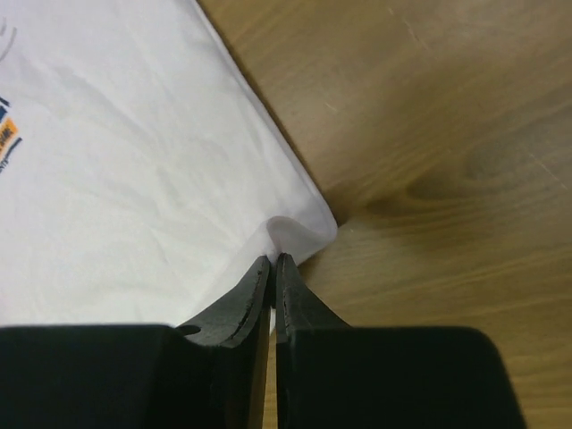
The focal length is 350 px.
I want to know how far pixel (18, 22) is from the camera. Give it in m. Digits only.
0.21

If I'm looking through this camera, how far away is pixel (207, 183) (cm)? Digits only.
19

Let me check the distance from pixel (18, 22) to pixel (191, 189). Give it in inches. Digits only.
6

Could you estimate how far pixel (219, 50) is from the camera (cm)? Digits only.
16

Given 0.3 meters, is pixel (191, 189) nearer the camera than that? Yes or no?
Yes.

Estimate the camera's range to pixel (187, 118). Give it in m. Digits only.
0.18

